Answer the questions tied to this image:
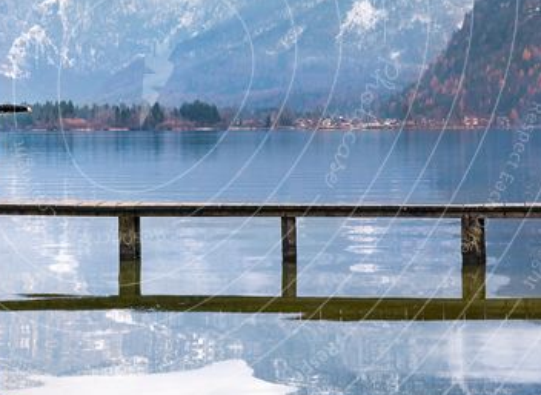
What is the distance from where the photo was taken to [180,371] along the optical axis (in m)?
24.5

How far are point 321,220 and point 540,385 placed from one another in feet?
121

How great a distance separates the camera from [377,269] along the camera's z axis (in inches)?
1627

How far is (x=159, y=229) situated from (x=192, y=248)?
26.8 feet

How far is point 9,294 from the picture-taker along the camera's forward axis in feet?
116

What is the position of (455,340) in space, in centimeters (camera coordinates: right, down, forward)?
(336, 260, 2809)

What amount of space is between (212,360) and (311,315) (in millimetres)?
6460

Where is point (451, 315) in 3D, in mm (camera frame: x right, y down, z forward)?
(3713, 2434, 31811)

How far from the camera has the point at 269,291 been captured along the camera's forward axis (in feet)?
120

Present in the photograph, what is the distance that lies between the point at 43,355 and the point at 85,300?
336 inches

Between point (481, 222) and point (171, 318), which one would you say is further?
point (481, 222)

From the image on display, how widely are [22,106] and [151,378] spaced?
15.6 meters

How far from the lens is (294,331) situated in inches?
1155

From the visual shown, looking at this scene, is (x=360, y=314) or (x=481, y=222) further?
(x=481, y=222)

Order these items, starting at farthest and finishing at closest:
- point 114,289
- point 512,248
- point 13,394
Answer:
point 512,248
point 114,289
point 13,394

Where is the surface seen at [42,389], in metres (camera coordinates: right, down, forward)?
(-3.42, 2.88, 22.66)

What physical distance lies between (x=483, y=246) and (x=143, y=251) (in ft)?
37.7

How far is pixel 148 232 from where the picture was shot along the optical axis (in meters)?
54.2

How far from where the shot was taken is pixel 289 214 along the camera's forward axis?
3991 centimetres

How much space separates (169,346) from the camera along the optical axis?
27.2m

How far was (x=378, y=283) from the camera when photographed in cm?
3796

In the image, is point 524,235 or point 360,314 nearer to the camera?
point 360,314

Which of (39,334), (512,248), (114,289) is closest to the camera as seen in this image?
(39,334)
